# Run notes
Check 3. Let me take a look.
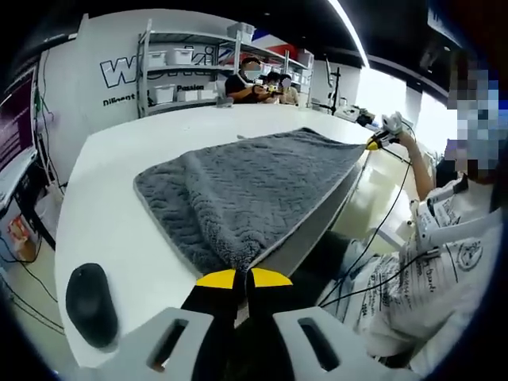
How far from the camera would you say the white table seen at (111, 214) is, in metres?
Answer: 0.213 meters
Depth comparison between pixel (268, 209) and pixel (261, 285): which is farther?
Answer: pixel (268, 209)
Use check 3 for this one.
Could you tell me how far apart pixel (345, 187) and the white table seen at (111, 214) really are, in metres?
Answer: 0.451 meters
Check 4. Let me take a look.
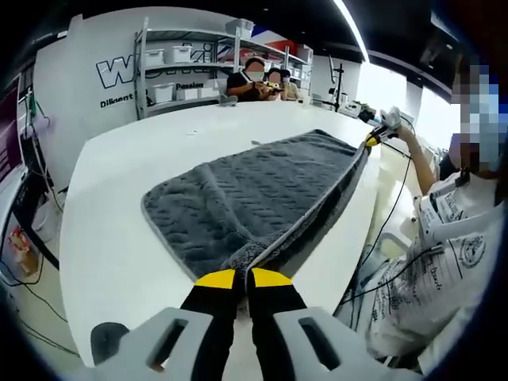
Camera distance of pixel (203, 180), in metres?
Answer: 0.302 meters
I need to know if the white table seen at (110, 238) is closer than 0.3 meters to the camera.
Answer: yes
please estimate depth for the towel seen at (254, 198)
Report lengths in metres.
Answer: 0.270 meters
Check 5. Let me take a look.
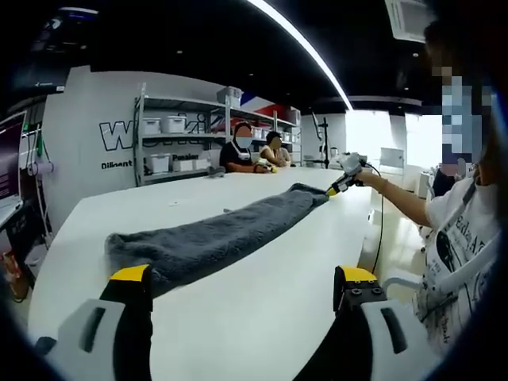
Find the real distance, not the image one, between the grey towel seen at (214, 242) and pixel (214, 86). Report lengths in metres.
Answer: 3.656 meters
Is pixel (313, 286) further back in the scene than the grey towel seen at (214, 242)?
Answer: no
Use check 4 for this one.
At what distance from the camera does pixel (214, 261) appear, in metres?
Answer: 0.175 meters
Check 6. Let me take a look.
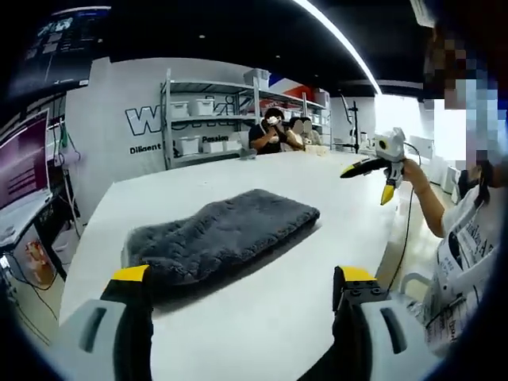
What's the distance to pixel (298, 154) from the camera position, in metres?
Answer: 1.424 meters
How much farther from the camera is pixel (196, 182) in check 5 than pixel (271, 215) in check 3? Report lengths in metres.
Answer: 0.842 meters
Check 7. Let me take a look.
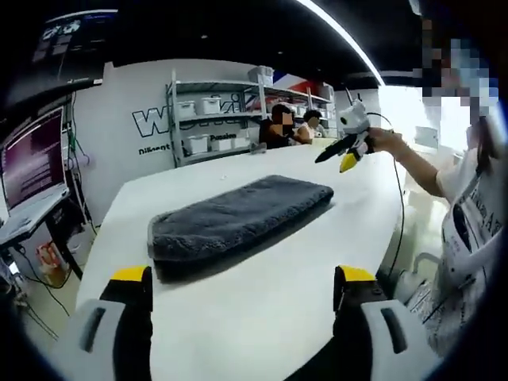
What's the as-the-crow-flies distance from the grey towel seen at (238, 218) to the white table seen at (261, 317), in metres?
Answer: 0.158 meters
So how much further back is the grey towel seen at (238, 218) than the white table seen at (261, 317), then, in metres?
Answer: 0.132 meters
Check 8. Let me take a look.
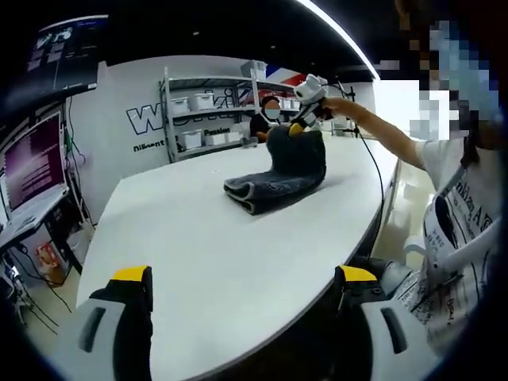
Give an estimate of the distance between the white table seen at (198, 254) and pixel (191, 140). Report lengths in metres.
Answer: 2.344 meters
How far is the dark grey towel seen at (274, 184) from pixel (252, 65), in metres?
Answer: 3.081 meters
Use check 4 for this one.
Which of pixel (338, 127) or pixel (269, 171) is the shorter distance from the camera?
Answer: pixel (269, 171)
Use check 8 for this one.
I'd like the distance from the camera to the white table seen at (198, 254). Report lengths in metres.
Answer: 0.230 meters
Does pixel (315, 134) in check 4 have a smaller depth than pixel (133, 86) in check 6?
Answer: yes
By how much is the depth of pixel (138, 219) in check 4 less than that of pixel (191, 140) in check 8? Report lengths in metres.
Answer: 2.047 meters
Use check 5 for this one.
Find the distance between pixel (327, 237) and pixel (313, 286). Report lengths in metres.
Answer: 0.159 meters
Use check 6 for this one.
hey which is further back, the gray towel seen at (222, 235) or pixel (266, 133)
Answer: pixel (266, 133)
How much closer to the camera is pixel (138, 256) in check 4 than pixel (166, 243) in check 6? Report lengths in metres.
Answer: 0.042 meters
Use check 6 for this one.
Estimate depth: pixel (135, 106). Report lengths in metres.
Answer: 1.930 meters
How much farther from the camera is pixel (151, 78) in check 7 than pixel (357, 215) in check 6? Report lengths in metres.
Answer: 1.609 meters
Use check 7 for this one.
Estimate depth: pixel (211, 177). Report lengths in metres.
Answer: 0.698 meters
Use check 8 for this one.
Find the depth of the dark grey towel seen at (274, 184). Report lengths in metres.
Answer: 0.335 meters
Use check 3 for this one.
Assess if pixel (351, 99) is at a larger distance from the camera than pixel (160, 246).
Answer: yes
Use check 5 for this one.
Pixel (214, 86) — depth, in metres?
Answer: 2.990 meters
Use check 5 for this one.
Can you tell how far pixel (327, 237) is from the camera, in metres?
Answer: 0.328 meters
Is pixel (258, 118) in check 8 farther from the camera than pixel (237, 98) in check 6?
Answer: no
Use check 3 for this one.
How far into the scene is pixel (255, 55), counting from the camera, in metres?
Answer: 2.930 meters
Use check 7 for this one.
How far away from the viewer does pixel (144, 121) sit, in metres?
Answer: 2.100 meters
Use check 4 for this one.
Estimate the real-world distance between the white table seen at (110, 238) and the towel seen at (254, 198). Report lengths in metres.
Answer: 0.245 meters
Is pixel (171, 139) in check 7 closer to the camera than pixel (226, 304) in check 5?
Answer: no
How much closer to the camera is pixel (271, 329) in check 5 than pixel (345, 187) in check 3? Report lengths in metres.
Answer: 0.180 meters
